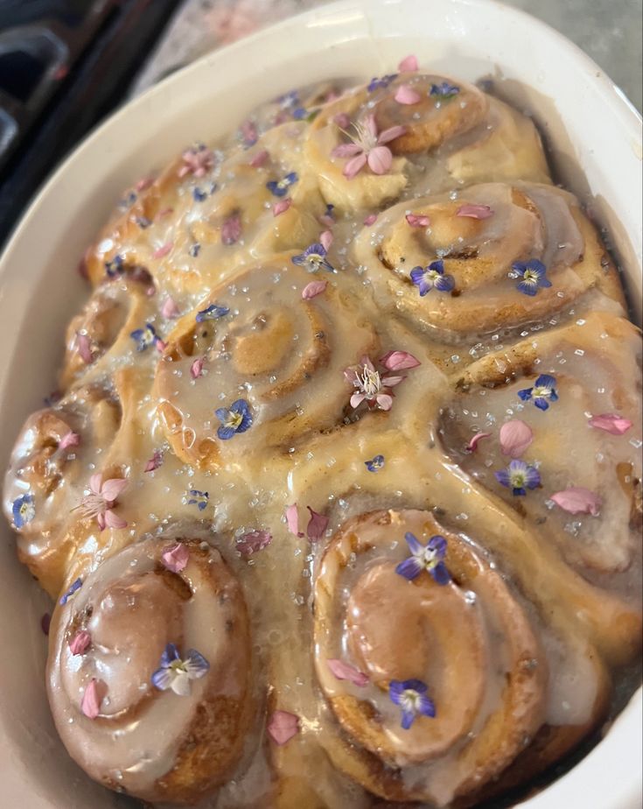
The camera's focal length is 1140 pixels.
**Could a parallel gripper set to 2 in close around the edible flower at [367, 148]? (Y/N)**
Y

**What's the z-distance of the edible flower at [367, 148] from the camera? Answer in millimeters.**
~381 mm

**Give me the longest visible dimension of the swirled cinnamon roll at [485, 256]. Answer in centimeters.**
~8 cm

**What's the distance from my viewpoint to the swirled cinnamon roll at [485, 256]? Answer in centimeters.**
~34 cm

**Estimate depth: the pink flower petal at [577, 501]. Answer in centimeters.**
~31 cm

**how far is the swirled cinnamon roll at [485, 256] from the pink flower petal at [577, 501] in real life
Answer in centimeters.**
~8 cm

